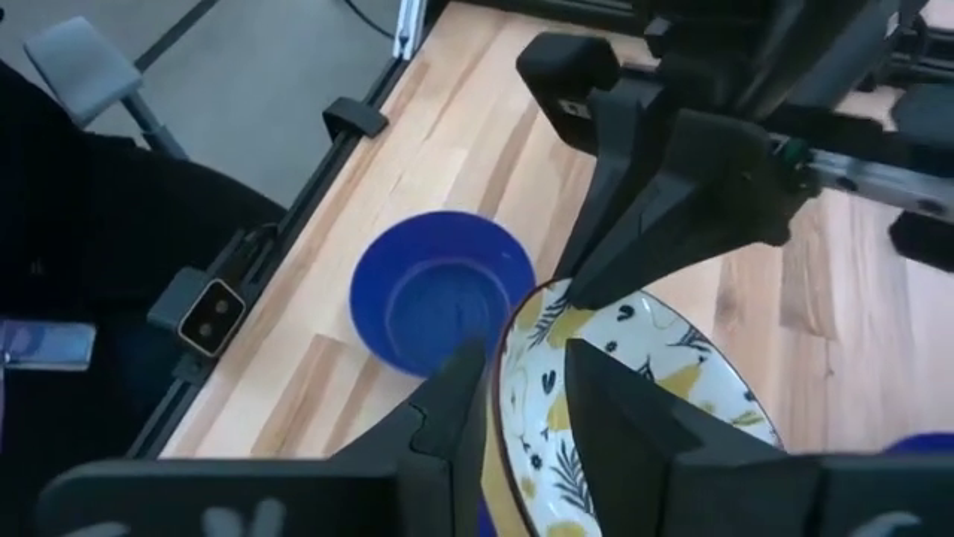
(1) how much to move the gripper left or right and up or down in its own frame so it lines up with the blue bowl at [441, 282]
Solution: left by 3.9 centimeters / down by 7.7 centimeters
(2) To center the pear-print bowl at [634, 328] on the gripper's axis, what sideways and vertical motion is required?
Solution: right by 5.0 centimeters / down by 3.3 centimeters
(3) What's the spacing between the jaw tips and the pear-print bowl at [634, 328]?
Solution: 9.5 centimeters
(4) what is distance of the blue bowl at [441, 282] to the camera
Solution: 35.3 centimeters
